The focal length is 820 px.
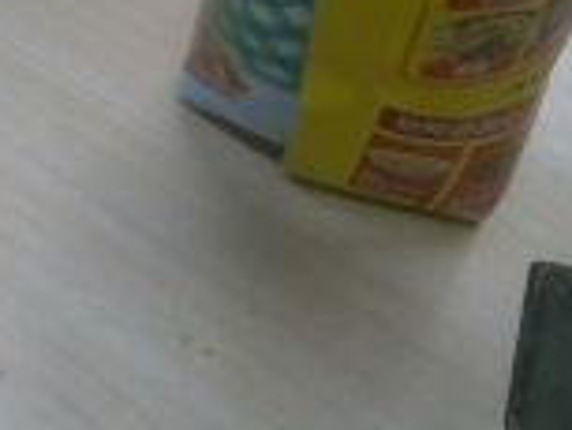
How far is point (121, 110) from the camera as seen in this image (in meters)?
0.191

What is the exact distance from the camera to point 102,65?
0.198m

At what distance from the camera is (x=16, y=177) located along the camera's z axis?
0.173 metres

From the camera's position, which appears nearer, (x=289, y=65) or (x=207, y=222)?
(x=289, y=65)

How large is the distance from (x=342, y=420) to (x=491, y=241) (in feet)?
0.187

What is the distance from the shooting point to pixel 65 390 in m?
0.145

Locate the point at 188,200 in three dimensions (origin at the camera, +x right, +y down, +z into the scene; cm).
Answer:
(-2.2, -0.3, 17.8)

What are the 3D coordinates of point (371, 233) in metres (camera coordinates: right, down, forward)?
(0.018, 0.004, 0.181)

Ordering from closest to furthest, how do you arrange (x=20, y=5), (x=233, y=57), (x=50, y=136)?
(x=233, y=57), (x=50, y=136), (x=20, y=5)

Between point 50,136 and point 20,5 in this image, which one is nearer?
point 50,136

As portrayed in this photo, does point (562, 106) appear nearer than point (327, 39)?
No

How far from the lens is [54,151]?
179 mm

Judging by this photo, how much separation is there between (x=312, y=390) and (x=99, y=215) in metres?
0.058

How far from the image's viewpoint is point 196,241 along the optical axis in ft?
0.563

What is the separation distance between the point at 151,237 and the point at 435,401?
6.5cm

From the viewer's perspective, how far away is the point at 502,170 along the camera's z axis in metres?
0.170

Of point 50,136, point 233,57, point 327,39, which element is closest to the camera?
point 327,39

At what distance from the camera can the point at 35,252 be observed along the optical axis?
16.2cm

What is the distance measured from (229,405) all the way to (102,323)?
0.029m

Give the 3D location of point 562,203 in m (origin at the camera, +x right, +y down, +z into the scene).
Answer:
(0.061, -0.002, 0.197)

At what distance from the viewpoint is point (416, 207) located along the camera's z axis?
17.9 cm

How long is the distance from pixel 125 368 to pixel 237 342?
0.023m

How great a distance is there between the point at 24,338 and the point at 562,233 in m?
0.119
